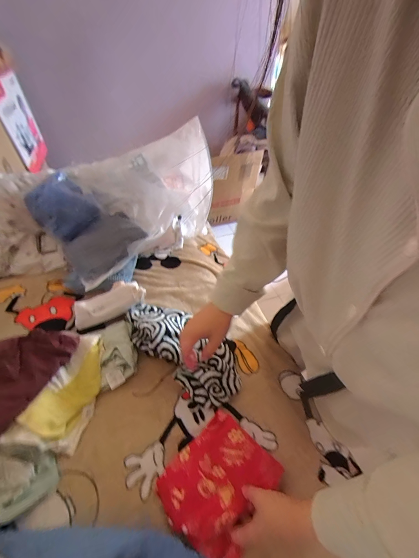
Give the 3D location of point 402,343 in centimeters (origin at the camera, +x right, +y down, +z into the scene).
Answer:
(15.6, 5.2, 19.5)

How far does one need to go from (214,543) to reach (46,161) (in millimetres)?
1648

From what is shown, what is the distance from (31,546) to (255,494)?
30.5 cm

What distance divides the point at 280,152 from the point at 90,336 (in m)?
0.508

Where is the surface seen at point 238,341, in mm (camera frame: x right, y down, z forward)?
(68, 147, 565)

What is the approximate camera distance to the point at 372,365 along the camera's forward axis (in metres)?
0.234

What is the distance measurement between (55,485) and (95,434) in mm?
85

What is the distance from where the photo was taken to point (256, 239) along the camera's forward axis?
34.7cm

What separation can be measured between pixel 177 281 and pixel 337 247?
1.620 feet

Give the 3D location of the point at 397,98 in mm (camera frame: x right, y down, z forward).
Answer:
(126, -121, 162)

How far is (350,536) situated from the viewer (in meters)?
0.236

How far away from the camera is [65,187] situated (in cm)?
64.5

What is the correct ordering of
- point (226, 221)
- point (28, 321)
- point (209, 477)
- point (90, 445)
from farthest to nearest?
point (226, 221) > point (28, 321) > point (90, 445) > point (209, 477)

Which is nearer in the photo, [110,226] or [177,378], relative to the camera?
[177,378]

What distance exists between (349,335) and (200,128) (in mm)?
626

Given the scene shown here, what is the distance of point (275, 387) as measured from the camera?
20.59 inches

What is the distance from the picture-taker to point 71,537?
33.7 centimetres

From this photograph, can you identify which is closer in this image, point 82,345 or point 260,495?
point 260,495

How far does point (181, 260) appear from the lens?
726mm

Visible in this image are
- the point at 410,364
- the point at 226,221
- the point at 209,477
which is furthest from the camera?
the point at 226,221

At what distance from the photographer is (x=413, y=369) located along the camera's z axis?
190 millimetres

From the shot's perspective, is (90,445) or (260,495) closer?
(260,495)

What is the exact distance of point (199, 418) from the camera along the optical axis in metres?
0.462
